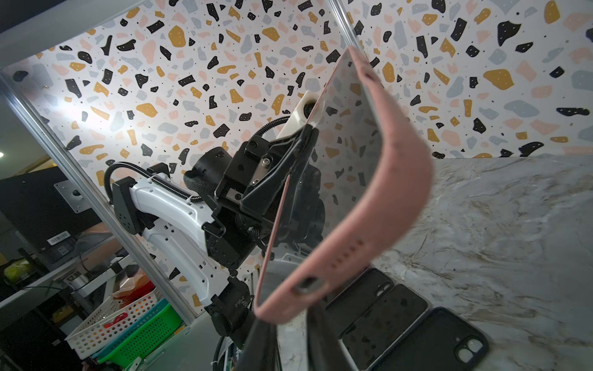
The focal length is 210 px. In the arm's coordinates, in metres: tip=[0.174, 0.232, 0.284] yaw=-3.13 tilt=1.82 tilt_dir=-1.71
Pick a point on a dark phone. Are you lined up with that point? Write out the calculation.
Dark phone: at (400, 308)
Where the gripper would land if lowered vertically: (289, 302)
Error right in the picture ≈ 0.073 m
Error up in the picture ≈ 0.226 m (measured in the arm's xy plane; from this camera angle, the point appears below the landing spot)
Picture right, in the arm's axes = (cos(yaw), sin(yaw)) = (cos(-3.13), sin(-3.13)) = (-1.000, -0.012)
Picture up, in the arm's axes = (-sin(yaw), cos(yaw)) = (0.012, -1.000)
Move = error right × picture right + error up × picture up = 0.073 × (-1.000, -0.012) + 0.226 × (0.012, -1.000) = (-0.070, -0.227) m
Target = tip + move = (0.174, 0.232) + (-0.070, -0.227) = (0.104, 0.005) m
Length of the move = √((-0.070)² + (-0.227)²) = 0.238 m
Lined up (within 0.02 m)? 0.238 ≥ 0.02, so no
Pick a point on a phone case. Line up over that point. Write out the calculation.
Phone case: at (359, 296)
Where the gripper would land if lowered vertically: (289, 302)
Error right in the picture ≈ 0.018 m
Error up in the picture ≈ 0.290 m
Picture right, in the arm's axes = (cos(yaw), sin(yaw)) = (cos(-3.13), sin(-3.13)) = (-1.000, -0.012)
Picture up, in the arm's axes = (-sin(yaw), cos(yaw)) = (0.012, -1.000)
Move = error right × picture right + error up × picture up = 0.018 × (-1.000, -0.012) + 0.290 × (0.012, -1.000) = (-0.015, -0.290) m
Target = tip + move = (0.174, 0.232) + (-0.015, -0.290) = (0.159, -0.058) m
Length of the move = √((-0.015)² + (-0.290)²) = 0.290 m
Lined up to begin with (within 0.02 m)? 0.290 ≥ 0.02, so no
